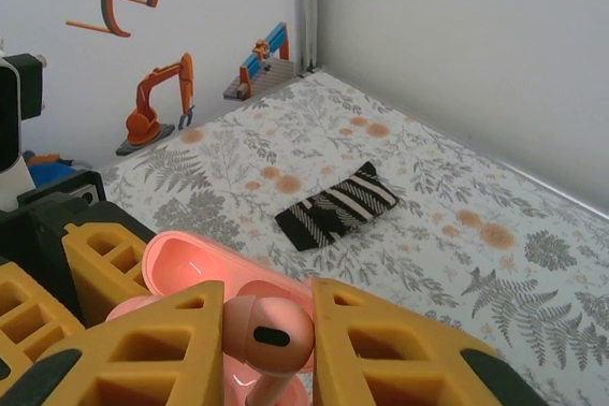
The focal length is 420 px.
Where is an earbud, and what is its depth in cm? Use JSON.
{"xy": [269, 336], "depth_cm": 8.1}
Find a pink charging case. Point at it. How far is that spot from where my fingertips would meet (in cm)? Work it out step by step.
Where the fingertips would meet: pixel (269, 302), depth ≈ 9.4 cm
Pink charging case: pixel (180, 259), depth ≈ 12.7 cm
Forward = object depth − fingertip depth = 12.7 − 9.4 = 3.3 cm
Right of the fingertips ≈ -2.6 cm
Down from the fingertips ≈ -0.1 cm
Distance = √(forward² + right² + down²) = √(3.3² + (-2.6)² + (-0.1)²) = 4.2 cm
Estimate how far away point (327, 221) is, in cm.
58.3
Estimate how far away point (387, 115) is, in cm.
77.6
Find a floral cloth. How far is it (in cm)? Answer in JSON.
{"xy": [483, 251], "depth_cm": 53.6}
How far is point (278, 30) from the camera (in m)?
0.903
